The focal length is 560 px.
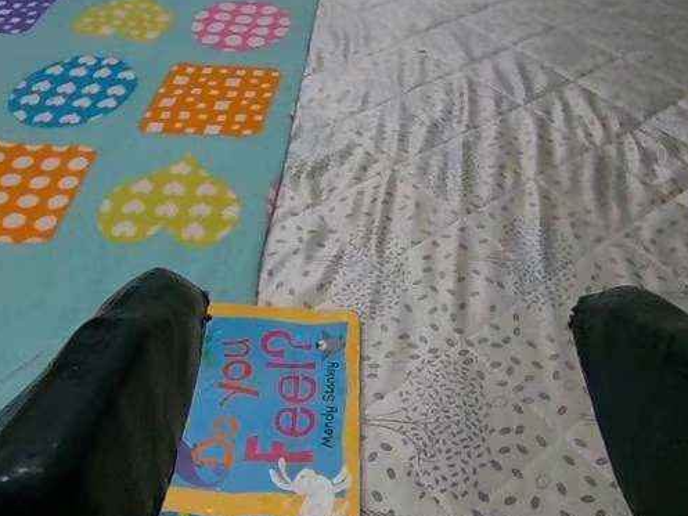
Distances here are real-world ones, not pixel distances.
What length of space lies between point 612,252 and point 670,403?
47.2 cm

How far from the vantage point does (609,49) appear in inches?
29.10

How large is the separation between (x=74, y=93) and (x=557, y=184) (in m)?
0.532

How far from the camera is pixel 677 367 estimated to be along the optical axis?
7.2cm

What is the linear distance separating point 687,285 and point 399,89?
36.9 cm

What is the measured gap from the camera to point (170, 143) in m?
0.584

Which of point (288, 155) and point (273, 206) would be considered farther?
point (288, 155)

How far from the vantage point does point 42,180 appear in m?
0.539

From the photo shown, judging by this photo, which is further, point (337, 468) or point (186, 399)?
point (337, 468)

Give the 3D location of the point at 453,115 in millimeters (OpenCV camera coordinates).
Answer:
(122, -158, 631)

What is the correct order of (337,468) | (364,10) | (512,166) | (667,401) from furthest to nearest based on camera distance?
(364,10) → (512,166) → (337,468) → (667,401)

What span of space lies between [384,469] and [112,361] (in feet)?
1.090

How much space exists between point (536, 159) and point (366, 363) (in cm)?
30.2

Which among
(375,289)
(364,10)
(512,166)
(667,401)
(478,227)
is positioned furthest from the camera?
(364,10)

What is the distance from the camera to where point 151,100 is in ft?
2.080

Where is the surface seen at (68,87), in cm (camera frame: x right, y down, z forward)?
(-31.3, -19.3, 64.4)

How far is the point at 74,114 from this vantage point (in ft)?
2.007

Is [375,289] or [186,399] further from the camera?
[375,289]

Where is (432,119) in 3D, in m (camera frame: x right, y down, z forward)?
(0.097, -0.152, 0.624)

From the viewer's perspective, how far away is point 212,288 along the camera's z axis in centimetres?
45.6

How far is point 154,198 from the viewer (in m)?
0.527

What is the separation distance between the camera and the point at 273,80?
66.7cm

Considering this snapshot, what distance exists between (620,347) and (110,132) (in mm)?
601
